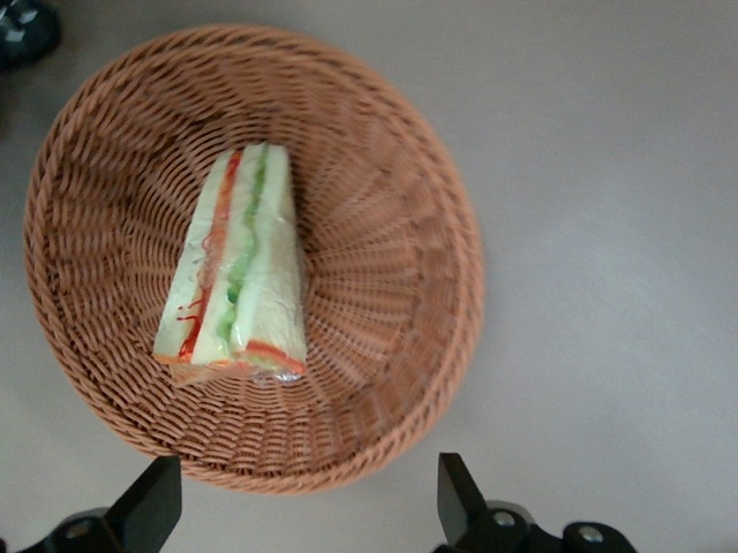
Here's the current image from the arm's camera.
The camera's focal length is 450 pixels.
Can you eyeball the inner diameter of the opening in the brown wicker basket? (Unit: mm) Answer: 273
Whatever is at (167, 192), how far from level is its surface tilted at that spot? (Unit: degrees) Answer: 3
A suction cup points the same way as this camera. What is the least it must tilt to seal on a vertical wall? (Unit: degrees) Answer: 75
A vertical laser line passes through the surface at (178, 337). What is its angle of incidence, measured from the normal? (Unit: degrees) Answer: 38
